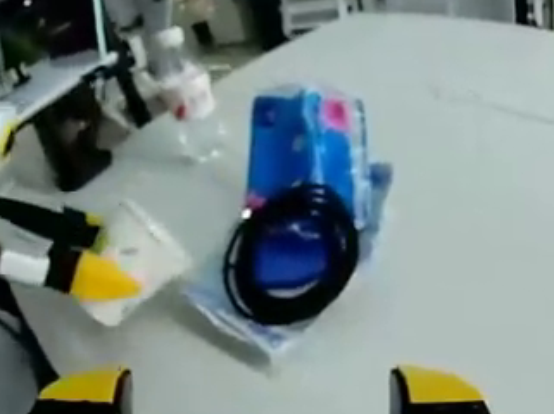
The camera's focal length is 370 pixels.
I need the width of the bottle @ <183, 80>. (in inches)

My estimate is 2.3 inches.

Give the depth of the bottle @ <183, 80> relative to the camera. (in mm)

The camera is 412 millimetres from the bottle @ <183, 80>.

